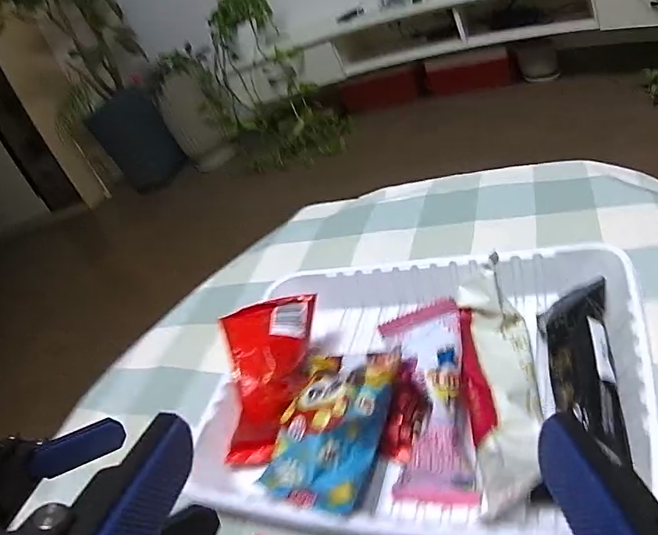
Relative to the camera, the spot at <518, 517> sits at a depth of 0.2 meters.
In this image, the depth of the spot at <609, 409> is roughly 0.2 meters.
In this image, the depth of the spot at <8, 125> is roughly 2.5 meters.
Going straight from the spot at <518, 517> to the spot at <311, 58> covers 1.8 meters.
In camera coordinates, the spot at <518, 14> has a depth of 1.5 meters.
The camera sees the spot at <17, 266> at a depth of 2.6 meters.
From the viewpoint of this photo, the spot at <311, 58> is 1.7 meters away.
